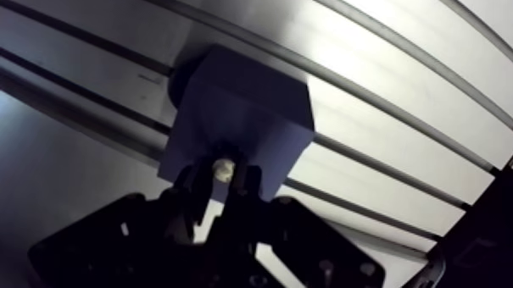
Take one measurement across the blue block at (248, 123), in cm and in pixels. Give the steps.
Physical size ≈ 7.8 cm
Edges: (176, 109), (313, 137)
Apparent size = √((313 − 176)² + (137 − 109)²) = 140 px
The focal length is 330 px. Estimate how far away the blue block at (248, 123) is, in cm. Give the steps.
Distance from the camera = focal length × physical size ÷ apparent size = 330 × 7.8 ÷ 140 = 18.4 cm
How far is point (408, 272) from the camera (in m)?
0.331
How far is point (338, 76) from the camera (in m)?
0.244
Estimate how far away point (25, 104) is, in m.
0.236
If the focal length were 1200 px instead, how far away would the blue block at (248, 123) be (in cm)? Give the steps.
Distance from the camera = focal length × physical size ÷ apparent size = 1200 × 7.8 ÷ 140 = 66.9 cm
